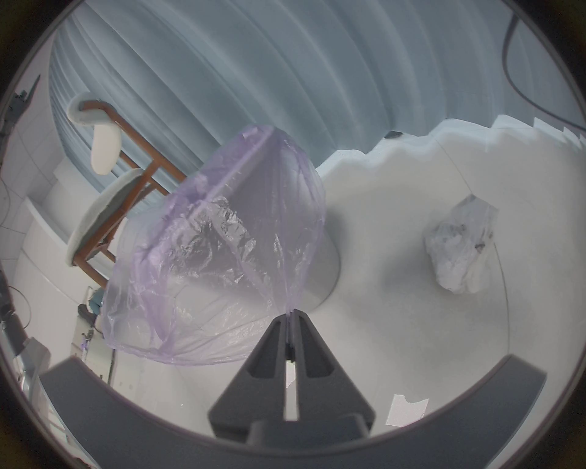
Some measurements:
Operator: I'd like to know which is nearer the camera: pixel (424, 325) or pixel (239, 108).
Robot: Pixel (424, 325).
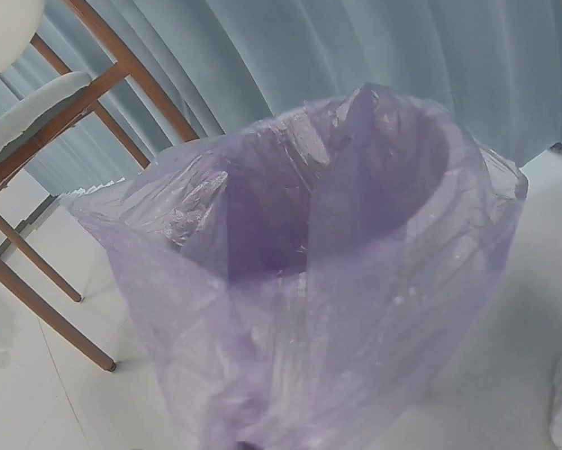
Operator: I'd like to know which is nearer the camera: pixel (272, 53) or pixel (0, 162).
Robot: Pixel (0, 162).
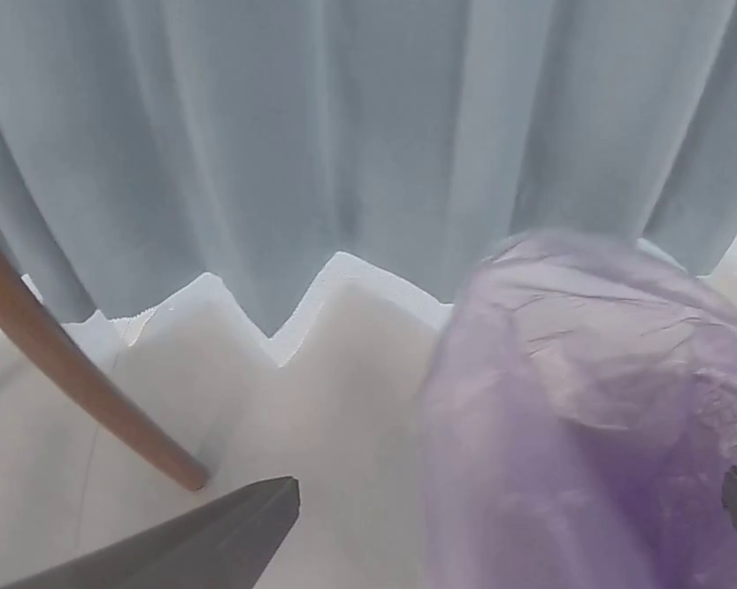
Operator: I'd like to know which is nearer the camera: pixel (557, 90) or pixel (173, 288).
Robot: Pixel (557, 90).
